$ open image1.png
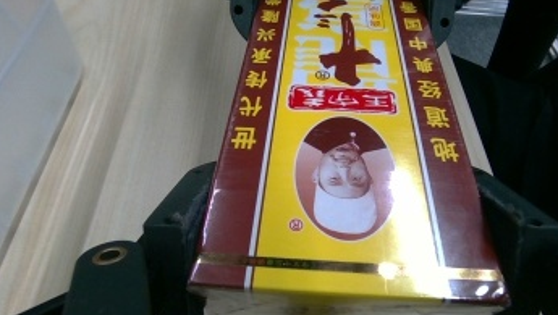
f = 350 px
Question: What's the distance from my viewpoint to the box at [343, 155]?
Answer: Approx. 7.9 cm

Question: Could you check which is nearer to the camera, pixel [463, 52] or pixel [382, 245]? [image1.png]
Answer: Pixel [382, 245]

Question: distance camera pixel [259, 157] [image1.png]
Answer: Approx. 7.8 cm

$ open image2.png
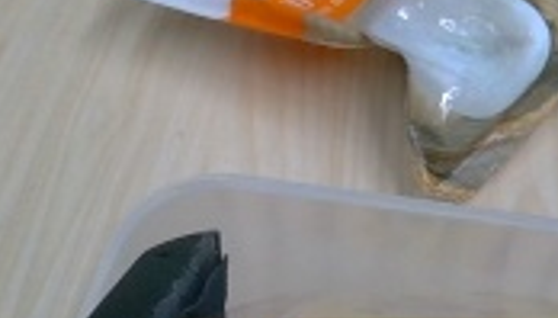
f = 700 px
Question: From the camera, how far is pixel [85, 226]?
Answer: Approx. 28.5 cm

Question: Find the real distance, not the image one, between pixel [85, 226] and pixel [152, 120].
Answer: Approx. 5.8 cm

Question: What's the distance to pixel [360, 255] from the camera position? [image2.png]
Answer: Approx. 18.5 cm

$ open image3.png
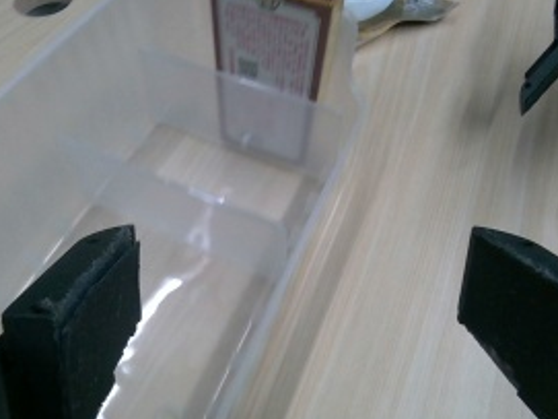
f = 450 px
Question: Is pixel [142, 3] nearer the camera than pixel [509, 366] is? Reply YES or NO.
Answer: NO

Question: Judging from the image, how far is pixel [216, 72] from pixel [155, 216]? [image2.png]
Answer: Approx. 16.3 cm

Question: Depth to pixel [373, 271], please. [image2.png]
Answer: Approx. 18.7 cm

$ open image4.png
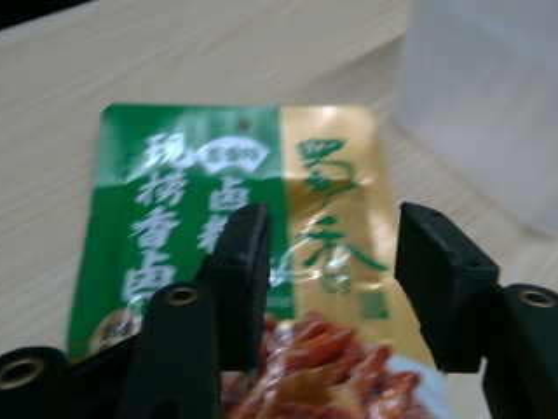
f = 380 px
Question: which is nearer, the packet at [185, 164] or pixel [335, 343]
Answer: Pixel [335, 343]

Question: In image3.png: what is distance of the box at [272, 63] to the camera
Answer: Approx. 23.2 cm

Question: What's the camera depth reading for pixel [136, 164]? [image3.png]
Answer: Approx. 28.7 cm

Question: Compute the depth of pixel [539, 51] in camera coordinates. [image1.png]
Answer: Approx. 41.2 cm

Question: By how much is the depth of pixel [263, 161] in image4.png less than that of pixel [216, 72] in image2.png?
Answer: 11.7 cm

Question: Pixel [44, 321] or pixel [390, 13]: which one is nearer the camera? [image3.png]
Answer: Pixel [44, 321]

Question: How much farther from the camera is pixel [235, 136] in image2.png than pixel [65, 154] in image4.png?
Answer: 7.2 cm

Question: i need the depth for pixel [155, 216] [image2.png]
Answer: Approx. 17.8 cm

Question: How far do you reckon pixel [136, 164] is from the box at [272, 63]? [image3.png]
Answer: Approx. 11.4 cm

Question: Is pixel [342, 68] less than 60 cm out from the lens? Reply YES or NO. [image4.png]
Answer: YES

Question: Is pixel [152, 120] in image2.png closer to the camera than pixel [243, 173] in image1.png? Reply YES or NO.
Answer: NO

